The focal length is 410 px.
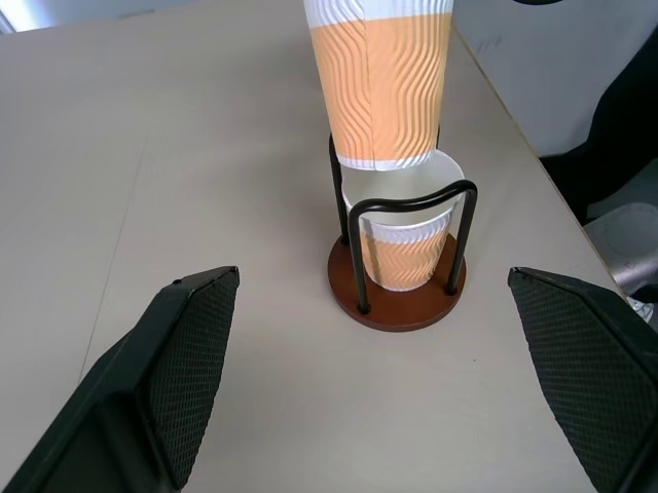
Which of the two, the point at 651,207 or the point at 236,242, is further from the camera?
the point at 651,207

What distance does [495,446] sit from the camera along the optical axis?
9.39 inches

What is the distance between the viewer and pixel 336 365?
0.270 meters

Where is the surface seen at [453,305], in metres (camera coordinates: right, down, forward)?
(0.088, 0.041, 0.283)

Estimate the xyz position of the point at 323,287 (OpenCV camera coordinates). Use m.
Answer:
(-0.004, 0.030, 0.302)

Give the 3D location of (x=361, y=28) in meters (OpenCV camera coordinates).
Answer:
(0.013, -0.087, 0.160)

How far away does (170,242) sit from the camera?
0.346m

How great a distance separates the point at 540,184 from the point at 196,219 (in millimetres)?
299

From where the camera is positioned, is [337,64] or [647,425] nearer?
[647,425]

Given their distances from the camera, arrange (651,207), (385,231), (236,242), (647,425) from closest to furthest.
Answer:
(647,425) < (385,231) < (236,242) < (651,207)

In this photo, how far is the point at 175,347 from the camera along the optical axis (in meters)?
0.069

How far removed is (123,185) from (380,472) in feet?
1.123

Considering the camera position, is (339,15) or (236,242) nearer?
(339,15)

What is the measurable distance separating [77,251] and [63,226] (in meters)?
0.040

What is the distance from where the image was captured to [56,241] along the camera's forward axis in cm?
36.4

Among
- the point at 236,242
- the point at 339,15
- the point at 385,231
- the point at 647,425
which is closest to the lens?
the point at 647,425

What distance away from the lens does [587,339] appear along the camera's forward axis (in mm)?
74

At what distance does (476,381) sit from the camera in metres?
0.259

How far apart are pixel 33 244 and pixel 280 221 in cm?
23.2

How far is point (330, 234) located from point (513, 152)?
0.187 meters

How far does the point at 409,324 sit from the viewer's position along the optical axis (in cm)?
27.5

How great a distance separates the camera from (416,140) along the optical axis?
0.195 metres

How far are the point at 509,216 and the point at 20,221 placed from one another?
1.475ft
